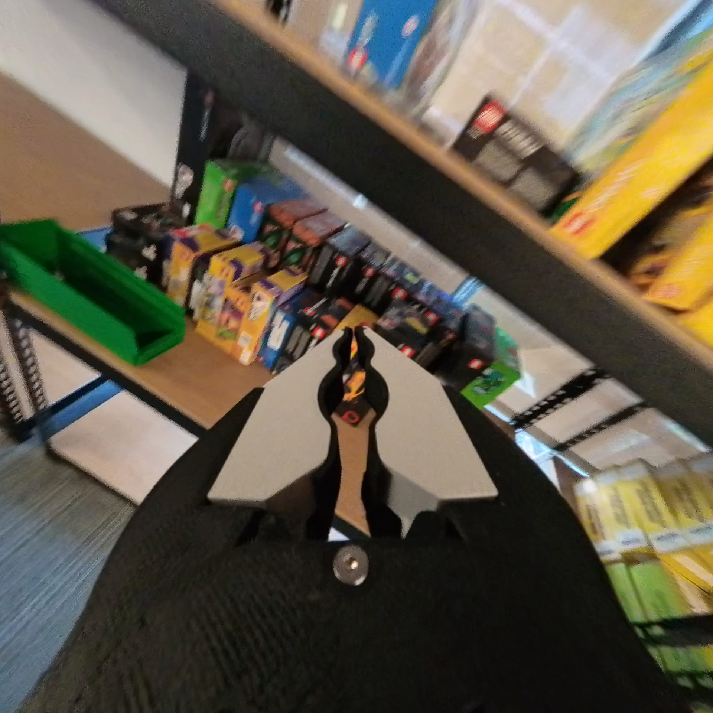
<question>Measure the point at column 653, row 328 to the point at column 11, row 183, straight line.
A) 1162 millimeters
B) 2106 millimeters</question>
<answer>A) 1162 millimeters</answer>
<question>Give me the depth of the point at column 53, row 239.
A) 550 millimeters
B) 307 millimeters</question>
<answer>A) 550 millimeters</answer>
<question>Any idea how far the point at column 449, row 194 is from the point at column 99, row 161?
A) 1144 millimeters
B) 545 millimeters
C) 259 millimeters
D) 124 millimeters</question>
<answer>A) 1144 millimeters</answer>
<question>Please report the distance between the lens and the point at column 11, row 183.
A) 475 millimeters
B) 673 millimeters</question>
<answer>B) 673 millimeters</answer>
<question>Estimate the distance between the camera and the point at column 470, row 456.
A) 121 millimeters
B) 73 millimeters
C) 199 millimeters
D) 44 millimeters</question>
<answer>B) 73 millimeters</answer>
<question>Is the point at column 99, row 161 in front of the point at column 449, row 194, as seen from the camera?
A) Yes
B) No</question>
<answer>B) No</answer>
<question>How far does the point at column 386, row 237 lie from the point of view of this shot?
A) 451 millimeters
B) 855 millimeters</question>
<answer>B) 855 millimeters</answer>
